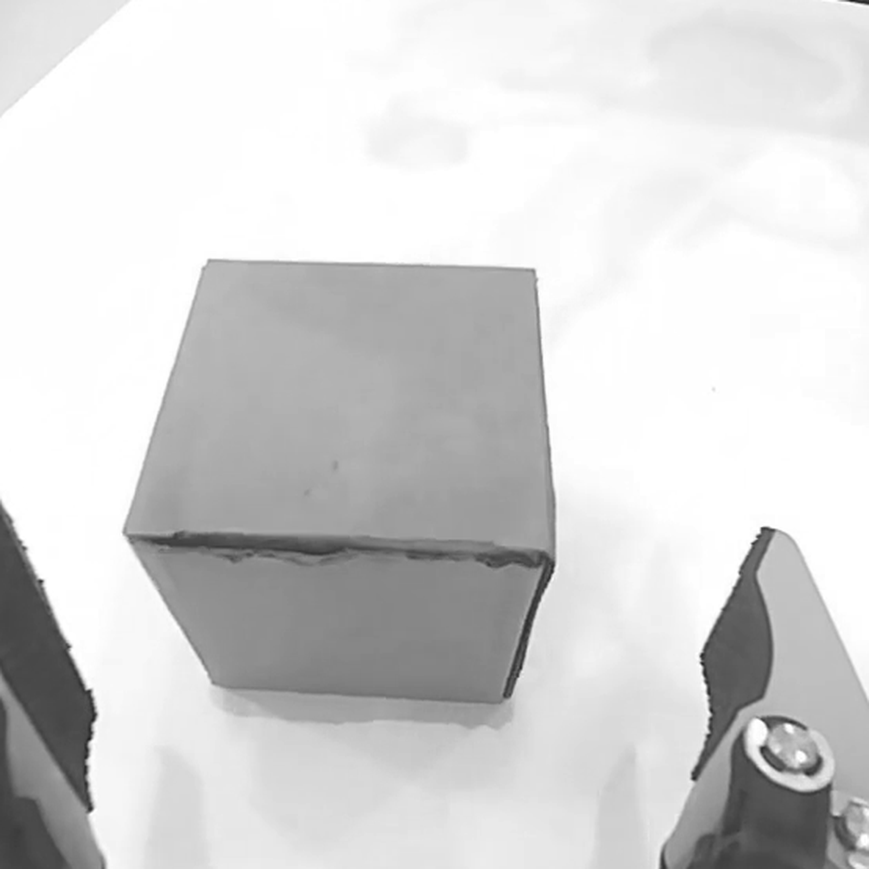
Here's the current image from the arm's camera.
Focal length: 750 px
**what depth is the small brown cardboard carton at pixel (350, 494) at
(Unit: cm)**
14.5cm

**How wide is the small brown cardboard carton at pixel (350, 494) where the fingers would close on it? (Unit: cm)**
8.1cm

